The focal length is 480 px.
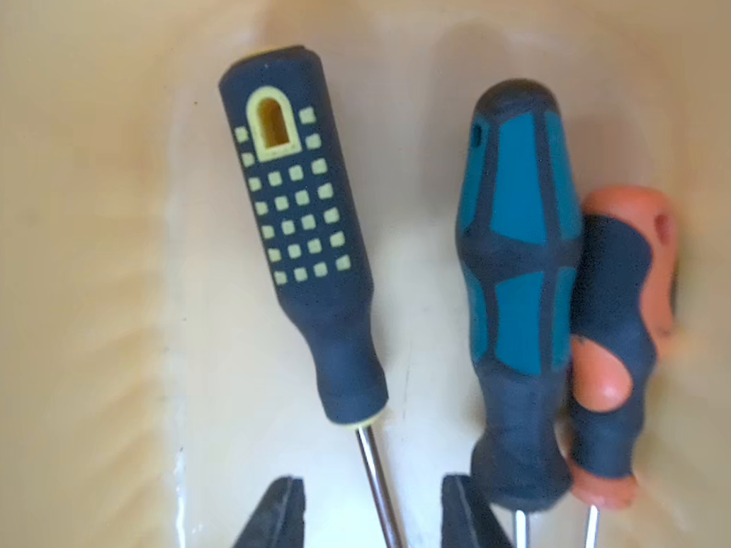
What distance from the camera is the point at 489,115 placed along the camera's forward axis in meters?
0.102

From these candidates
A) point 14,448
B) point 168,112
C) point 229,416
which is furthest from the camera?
point 229,416

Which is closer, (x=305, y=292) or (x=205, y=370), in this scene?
(x=305, y=292)

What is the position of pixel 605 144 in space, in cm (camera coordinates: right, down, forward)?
(6.4, -3.3, 12.4)

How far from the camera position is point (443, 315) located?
0.454ft

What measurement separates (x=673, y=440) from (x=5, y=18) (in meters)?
0.168

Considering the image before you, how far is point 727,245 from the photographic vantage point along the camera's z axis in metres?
0.103

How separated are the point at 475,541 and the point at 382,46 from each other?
0.109 meters

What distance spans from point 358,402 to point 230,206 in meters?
0.065

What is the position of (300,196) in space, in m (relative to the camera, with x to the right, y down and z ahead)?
(-0.014, -0.016, 0.104)

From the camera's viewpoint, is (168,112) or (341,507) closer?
(168,112)

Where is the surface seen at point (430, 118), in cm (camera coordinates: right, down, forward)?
(1.8, -4.0, 12.8)

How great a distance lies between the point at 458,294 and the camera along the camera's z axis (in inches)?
5.40

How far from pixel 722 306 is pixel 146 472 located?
160 mm

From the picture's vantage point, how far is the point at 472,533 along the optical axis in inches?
3.12

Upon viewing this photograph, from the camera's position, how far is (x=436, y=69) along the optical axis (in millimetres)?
125

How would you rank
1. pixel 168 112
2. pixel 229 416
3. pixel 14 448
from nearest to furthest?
1. pixel 14 448
2. pixel 168 112
3. pixel 229 416

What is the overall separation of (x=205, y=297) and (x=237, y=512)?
6.6cm

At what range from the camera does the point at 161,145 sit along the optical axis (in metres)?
0.135

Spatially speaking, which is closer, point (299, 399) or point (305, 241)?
point (305, 241)

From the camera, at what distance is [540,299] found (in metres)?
0.106

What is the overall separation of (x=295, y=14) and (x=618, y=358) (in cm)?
11.6

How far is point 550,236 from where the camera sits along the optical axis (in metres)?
0.102
